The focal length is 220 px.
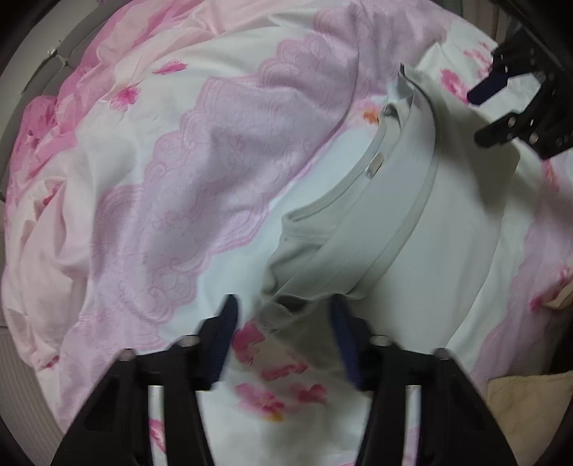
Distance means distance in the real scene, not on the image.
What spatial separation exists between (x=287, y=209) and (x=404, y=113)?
0.551 ft

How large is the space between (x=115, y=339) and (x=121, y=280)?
0.233 feet

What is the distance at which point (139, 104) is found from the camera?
140mm

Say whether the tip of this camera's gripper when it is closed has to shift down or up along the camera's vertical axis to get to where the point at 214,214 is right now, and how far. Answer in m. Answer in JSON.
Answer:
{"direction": "up", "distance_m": 0.057}

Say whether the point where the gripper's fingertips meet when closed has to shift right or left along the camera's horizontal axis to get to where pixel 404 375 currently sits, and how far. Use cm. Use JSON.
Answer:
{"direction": "right", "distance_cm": 4.1}

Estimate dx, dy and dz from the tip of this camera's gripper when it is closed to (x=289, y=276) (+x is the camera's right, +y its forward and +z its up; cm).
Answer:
(0.4, 2.6, 1.1)

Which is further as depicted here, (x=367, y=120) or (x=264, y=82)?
(x=367, y=120)

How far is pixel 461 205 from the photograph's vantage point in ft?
0.489

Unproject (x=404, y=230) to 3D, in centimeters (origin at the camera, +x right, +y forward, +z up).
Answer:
(9.4, 15.4, 1.0)

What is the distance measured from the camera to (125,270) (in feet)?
0.503

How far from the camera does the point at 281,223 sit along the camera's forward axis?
16.0cm

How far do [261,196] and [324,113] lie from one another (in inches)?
3.82

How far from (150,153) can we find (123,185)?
0.037m

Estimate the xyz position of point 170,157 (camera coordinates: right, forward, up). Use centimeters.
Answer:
(-8.8, 14.6, 6.6)

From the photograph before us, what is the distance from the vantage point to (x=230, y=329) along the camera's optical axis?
9.4cm

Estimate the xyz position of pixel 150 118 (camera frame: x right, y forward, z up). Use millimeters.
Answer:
(-115, 143, 108)

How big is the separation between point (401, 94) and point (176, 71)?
9.50 inches

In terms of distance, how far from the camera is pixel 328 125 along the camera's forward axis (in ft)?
0.590

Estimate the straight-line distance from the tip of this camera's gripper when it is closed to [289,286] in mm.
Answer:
19

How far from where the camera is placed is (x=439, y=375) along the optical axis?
0.170ft

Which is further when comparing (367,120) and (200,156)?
(367,120)

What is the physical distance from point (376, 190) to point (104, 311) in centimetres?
27.8

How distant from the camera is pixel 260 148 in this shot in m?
0.163

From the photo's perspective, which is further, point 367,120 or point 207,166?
point 367,120

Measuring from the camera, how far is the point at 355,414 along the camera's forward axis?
5.80 inches
